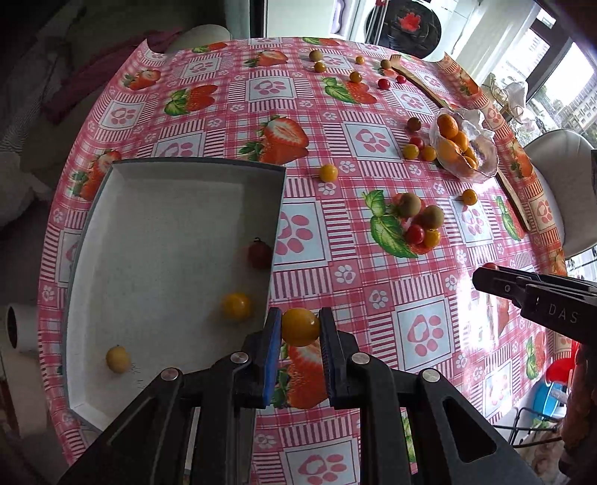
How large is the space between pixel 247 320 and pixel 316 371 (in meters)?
0.077

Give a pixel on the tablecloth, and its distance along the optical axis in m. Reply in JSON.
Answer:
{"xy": [373, 284], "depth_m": 0.216}

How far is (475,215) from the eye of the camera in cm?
25.9

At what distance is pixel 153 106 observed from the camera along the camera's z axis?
265mm

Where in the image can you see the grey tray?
[275,209]

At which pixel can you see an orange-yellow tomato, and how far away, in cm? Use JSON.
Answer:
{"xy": [236, 307], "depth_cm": 17.4}

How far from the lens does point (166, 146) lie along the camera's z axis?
24.2 centimetres

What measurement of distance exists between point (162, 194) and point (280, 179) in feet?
0.439

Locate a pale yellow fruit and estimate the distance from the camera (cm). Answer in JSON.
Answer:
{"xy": [118, 359], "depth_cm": 14.2}

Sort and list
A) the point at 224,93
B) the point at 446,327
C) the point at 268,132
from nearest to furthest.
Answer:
1. the point at 446,327
2. the point at 268,132
3. the point at 224,93

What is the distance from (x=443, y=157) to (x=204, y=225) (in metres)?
0.310

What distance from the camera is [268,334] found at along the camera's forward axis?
91 mm

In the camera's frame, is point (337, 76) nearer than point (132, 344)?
No

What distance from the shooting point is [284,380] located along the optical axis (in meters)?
0.183

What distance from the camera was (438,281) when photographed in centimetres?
22.4

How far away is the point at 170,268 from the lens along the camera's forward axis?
0.195 metres

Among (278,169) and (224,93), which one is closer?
(278,169)

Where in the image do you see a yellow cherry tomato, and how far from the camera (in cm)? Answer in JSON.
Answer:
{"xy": [299, 327], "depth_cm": 10.9}

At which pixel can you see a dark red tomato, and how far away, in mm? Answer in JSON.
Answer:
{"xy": [260, 254], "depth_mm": 193}

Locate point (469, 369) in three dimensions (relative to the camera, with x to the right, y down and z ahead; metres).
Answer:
(0.204, 0.138, 0.196)

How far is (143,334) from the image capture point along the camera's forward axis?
0.567 feet

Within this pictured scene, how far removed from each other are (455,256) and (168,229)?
1.062 feet

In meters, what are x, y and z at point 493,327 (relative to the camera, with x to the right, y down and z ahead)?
(0.255, 0.096, 0.214)
